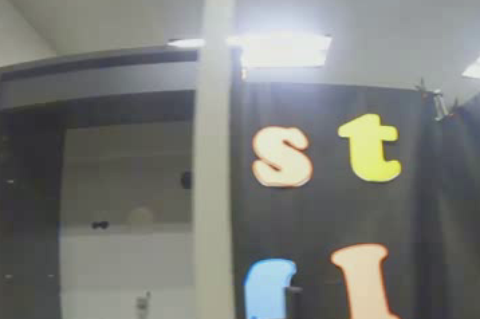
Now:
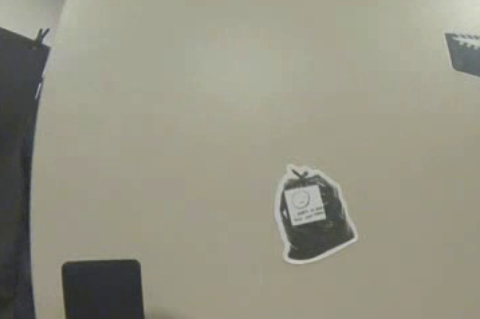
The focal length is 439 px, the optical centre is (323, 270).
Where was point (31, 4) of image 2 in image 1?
out of view
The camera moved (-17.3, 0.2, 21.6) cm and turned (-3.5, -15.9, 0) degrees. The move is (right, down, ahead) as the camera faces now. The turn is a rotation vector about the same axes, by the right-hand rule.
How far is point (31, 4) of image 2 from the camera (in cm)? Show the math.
In image 1: out of view, so can't triangulate
Depth by eye ≈ 116.7 cm
